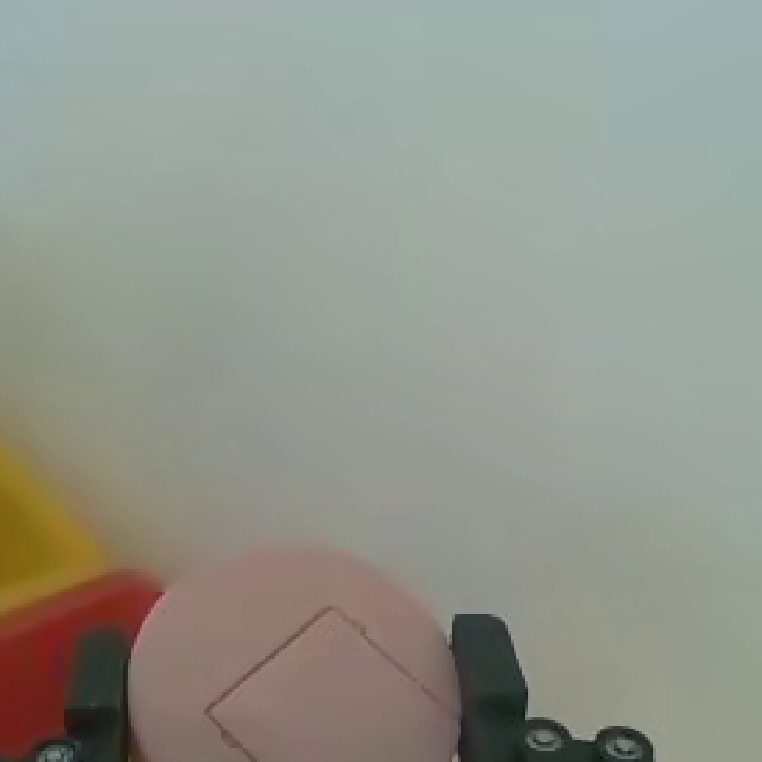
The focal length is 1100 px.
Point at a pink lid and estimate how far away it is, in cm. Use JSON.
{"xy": [294, 696], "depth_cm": 16.0}
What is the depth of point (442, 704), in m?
0.16
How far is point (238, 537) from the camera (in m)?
0.43
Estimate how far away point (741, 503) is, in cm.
30.5
